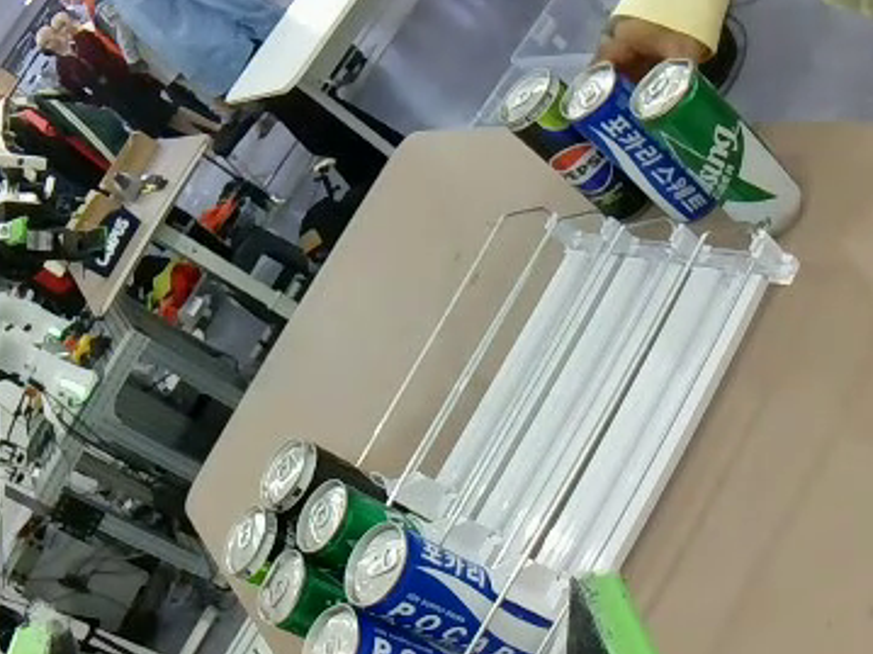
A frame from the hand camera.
- the blue can at <421, 587> - width (millimeters): 51
- more distant of the rack at <545, 487> / the blue can at <421, 587>: rack
